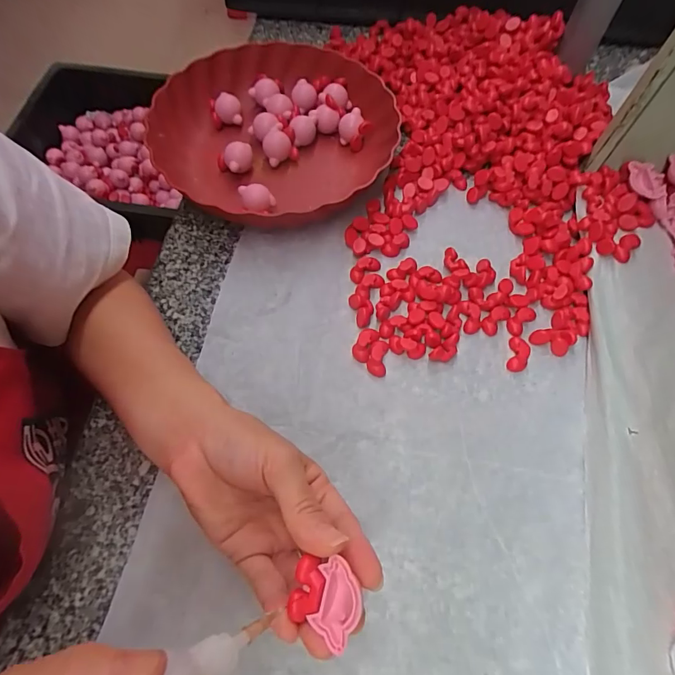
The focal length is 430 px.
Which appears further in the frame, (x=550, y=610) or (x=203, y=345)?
(x=203, y=345)

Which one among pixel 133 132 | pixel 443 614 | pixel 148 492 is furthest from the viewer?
pixel 133 132

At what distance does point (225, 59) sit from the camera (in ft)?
1.563

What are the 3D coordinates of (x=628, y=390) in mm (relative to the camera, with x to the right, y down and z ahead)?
(223, 40, 329)

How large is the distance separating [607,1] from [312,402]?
0.468 meters

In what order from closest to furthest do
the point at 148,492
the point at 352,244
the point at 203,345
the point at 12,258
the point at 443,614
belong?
the point at 12,258 < the point at 443,614 < the point at 148,492 < the point at 203,345 < the point at 352,244

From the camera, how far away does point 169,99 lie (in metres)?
0.459

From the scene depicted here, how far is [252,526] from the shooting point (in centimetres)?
24.1

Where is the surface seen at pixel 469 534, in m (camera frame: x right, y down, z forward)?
(0.095, 0.141, 0.307)

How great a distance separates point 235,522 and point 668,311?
37.6 centimetres

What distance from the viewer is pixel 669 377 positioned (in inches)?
13.25

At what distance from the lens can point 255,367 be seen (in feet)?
1.162

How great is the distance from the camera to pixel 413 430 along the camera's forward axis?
339mm

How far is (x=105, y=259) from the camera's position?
12.30 inches

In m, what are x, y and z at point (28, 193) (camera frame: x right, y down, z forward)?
(-0.176, -0.082, 0.245)

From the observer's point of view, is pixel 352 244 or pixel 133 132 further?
pixel 133 132

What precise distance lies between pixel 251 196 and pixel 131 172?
44.5 centimetres

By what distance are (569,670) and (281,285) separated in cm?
34.9

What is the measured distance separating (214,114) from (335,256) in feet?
0.731

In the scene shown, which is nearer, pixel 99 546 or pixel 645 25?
pixel 99 546

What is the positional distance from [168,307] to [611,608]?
15.66 inches

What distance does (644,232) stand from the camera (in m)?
0.398

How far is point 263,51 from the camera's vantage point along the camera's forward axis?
0.483 meters
